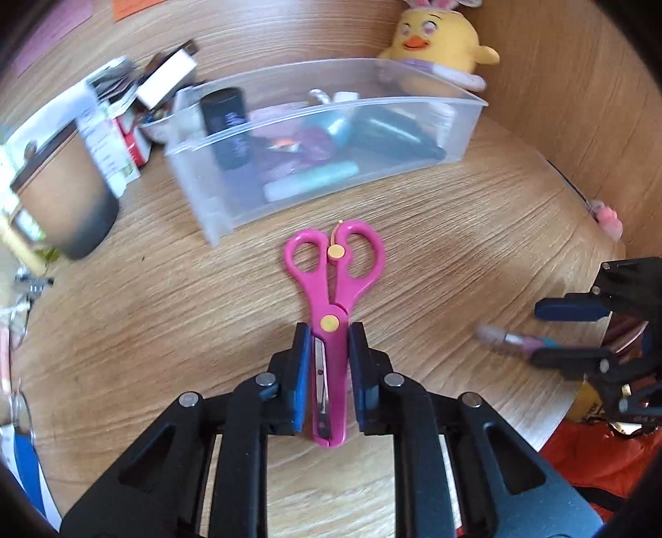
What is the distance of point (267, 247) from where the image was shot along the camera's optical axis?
16.3 cm

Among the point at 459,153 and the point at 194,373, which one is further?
the point at 459,153

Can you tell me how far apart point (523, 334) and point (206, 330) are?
196mm

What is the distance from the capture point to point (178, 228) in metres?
0.17

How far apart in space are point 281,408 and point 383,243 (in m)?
0.12

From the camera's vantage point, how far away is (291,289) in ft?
0.48

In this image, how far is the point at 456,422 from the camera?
61 mm

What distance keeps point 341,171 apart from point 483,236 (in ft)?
0.39

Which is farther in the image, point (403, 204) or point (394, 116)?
point (403, 204)

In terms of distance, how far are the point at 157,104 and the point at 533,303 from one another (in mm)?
405

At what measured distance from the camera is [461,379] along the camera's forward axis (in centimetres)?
11.4

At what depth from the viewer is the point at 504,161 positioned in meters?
0.24

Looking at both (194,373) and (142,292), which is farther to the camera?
(142,292)

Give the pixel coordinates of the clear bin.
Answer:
[464, 124]

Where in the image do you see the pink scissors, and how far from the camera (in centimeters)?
(333, 306), 13.5 centimeters

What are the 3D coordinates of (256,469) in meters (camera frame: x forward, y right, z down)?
(0.043, -0.017, 0.046)

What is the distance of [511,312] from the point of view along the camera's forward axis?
13.5cm

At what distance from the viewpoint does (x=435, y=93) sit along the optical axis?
8.35 inches

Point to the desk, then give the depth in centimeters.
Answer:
(455, 257), 16.0 centimeters

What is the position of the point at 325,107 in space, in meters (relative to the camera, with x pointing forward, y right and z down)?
(0.123, -0.003, -0.090)
